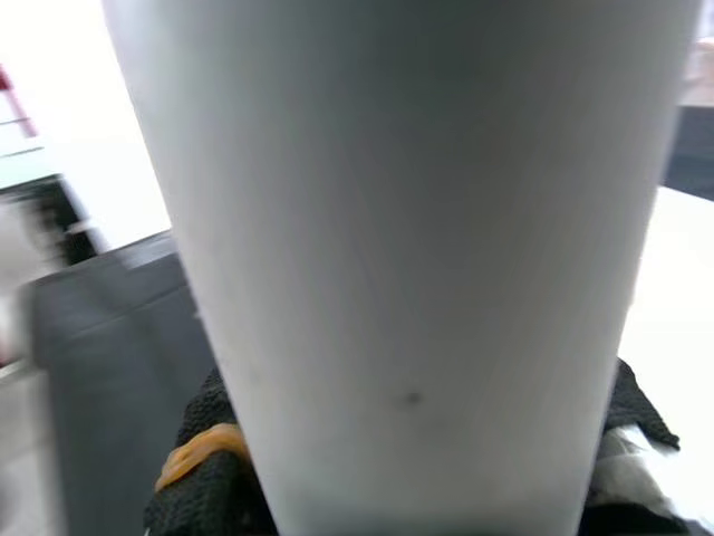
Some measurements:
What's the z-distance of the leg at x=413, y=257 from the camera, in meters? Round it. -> 0.04 m
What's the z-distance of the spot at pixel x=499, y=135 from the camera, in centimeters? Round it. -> 4 cm
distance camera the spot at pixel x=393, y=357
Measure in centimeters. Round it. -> 5 cm
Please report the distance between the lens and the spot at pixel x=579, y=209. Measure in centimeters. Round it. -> 4 cm
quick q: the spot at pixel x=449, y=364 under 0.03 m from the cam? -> No
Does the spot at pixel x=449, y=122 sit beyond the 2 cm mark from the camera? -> Yes
